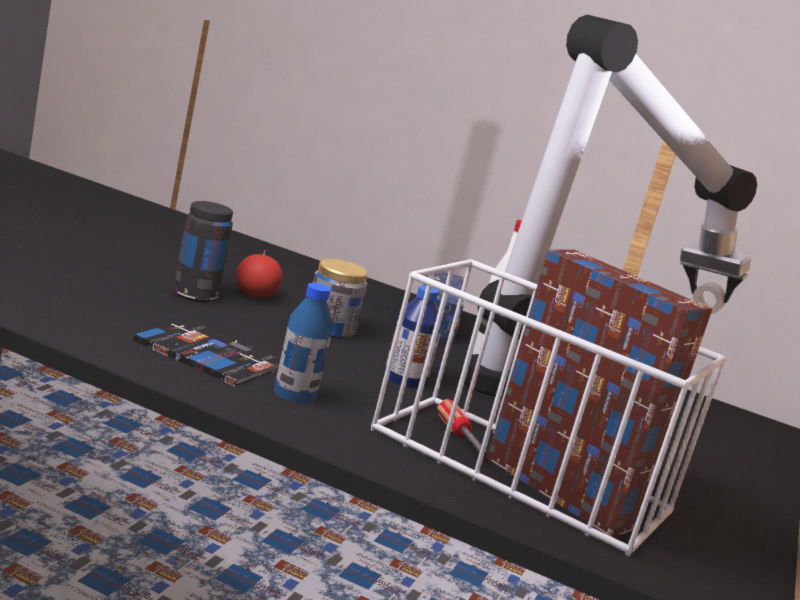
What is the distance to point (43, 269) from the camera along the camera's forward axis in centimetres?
162.1

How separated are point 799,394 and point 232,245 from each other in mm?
3280

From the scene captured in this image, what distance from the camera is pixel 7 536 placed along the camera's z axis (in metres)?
2.555

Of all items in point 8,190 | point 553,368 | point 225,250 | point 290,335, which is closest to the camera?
point 553,368

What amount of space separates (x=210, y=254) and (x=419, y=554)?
5.159ft

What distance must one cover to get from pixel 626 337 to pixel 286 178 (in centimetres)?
360.2

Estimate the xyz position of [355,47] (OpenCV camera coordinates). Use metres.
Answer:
(-0.189, -1.073, 4.472)

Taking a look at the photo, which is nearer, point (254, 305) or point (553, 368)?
point (553, 368)

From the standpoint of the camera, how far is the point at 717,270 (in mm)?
1769

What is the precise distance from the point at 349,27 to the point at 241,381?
331.7 centimetres

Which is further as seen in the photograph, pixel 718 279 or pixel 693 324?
pixel 718 279

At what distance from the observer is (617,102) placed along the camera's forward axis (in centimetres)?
434.9

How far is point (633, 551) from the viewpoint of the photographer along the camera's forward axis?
1189mm

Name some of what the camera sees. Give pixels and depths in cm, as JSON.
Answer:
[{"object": "book", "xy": [209, 352], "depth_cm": 143.7}, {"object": "box", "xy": [621, 329], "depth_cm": 119.7}]

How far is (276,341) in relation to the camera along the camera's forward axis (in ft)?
5.141

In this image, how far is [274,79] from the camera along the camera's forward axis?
4.564 metres

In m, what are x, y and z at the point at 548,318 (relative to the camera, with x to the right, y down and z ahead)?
(0.179, 0.022, 1.268)

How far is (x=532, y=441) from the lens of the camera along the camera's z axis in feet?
4.239
